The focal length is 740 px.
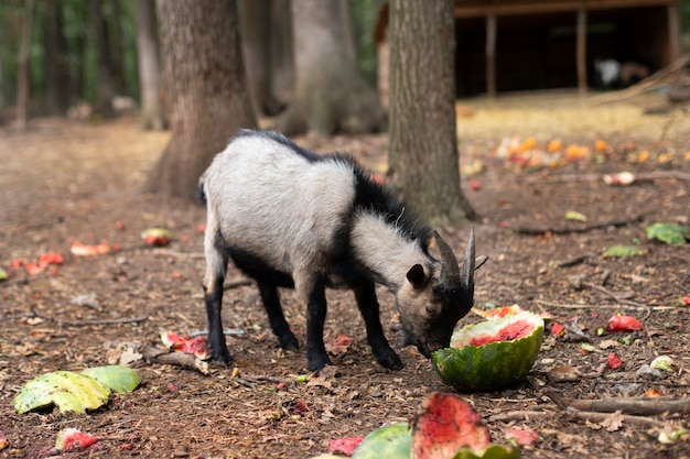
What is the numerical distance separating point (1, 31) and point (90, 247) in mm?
33028

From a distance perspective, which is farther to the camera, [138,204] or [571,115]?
[571,115]

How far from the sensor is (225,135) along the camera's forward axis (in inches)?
399

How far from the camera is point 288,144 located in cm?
600

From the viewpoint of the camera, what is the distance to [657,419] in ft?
12.6

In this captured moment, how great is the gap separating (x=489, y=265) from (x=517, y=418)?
3316 millimetres

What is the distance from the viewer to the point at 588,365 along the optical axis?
4887 millimetres

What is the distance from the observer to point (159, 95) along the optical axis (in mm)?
20875

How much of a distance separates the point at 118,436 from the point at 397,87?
500 centimetres

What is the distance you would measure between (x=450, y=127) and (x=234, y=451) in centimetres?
492

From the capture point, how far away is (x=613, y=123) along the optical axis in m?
13.7

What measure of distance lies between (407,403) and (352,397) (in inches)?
14.8

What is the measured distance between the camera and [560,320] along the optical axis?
19.1 ft

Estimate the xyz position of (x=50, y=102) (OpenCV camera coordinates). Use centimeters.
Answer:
(-1400, -602, 3500)

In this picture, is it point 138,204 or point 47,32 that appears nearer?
point 138,204

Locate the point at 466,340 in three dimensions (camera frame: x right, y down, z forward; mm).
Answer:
(849, 776, 5137)

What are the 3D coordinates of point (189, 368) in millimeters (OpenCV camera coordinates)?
(-1166, 1038, 5512)

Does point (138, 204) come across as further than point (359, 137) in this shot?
No

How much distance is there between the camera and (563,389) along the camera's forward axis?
15.0 feet

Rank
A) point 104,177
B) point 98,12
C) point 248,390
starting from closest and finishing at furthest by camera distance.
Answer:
point 248,390, point 104,177, point 98,12

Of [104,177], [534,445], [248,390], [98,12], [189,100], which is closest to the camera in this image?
[534,445]

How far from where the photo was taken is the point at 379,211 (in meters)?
5.36

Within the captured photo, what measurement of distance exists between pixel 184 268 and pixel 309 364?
3181mm
